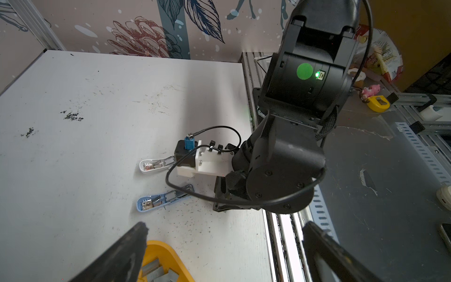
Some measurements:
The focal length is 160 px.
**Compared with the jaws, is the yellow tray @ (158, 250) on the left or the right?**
Left.

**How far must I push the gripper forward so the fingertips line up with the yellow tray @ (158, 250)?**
Approx. 9 cm.

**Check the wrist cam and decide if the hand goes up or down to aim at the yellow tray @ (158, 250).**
Down from the camera's view.

